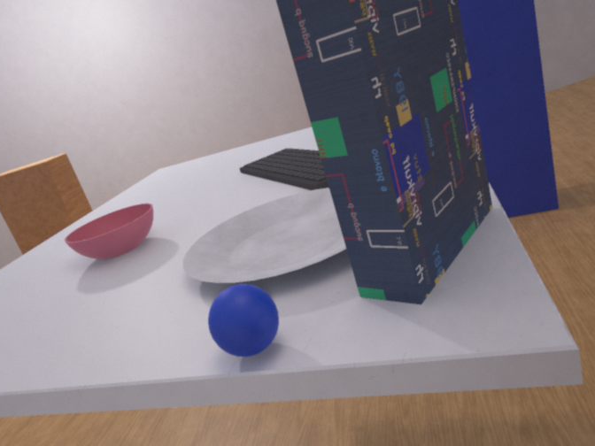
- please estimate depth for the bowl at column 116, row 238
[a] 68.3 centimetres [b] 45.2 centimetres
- a
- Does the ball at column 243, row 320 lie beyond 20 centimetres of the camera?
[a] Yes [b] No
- a
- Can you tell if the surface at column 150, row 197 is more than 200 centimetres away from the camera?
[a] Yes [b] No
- b
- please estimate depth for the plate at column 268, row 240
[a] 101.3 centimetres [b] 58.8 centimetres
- b
